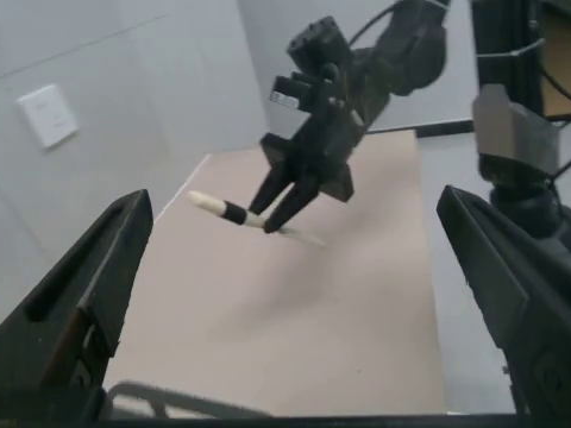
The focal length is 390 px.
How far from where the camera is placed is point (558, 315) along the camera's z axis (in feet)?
0.255

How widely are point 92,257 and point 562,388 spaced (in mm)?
106

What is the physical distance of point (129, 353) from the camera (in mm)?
548

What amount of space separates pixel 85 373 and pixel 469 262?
102 millimetres

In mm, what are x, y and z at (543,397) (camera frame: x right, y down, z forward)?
(55, 39, 83)

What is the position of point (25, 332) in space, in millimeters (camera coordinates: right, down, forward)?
(-51, 23, 72)

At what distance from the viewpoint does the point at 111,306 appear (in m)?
0.093

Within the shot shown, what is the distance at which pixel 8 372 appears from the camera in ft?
0.212

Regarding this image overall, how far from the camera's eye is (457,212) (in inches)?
4.64

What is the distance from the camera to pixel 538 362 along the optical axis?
0.274 feet

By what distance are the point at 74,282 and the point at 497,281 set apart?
10.1 cm

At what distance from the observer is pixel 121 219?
108 millimetres

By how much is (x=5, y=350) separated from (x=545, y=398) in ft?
0.357

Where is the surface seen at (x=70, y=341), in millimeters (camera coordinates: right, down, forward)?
(-43, 26, 74)

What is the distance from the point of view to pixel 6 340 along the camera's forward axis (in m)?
0.070

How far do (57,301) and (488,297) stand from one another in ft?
0.340

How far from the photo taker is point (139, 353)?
21.47 inches
